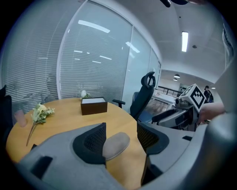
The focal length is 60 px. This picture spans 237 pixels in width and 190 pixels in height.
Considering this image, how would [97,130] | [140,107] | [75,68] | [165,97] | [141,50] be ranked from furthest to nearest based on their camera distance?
[165,97] > [141,50] > [75,68] > [140,107] > [97,130]

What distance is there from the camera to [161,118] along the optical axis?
0.187 metres

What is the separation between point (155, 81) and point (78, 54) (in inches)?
37.55

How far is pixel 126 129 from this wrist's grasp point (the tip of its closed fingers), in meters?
0.256

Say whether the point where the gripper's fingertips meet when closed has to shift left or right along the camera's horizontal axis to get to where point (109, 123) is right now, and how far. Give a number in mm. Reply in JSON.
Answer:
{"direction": "left", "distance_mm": 74}

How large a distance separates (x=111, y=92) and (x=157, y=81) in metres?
3.301

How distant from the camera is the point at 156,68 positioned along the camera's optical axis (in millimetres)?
2269

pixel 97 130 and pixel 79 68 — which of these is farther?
pixel 79 68

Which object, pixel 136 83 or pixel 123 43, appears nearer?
pixel 123 43

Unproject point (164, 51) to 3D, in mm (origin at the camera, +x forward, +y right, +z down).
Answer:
(2349, 2751, -2693)

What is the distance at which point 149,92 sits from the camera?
15.08 inches

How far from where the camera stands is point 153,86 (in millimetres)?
542

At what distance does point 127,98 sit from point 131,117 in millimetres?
928

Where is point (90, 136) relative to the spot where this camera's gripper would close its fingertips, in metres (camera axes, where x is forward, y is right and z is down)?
(-0.057, -0.042, -0.005)

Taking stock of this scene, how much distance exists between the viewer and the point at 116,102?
98.6 centimetres

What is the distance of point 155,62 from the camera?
2.004 meters

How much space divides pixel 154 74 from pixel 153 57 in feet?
2.591

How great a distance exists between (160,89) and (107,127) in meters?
4.159

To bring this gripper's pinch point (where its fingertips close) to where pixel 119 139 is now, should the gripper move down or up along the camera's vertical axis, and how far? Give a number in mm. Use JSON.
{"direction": "down", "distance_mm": 128}

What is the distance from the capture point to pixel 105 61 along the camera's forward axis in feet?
2.467

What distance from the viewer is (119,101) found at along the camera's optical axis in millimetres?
1000

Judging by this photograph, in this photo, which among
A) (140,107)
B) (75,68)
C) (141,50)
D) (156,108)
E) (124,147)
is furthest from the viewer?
(156,108)

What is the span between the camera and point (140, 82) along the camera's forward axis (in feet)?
5.143

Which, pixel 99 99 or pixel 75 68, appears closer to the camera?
pixel 99 99

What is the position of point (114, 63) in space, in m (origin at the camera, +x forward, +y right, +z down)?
(0.872, -0.089, -0.526)

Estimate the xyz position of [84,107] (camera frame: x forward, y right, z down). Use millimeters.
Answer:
(351, -248, 84)

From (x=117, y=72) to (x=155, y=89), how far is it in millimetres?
1058
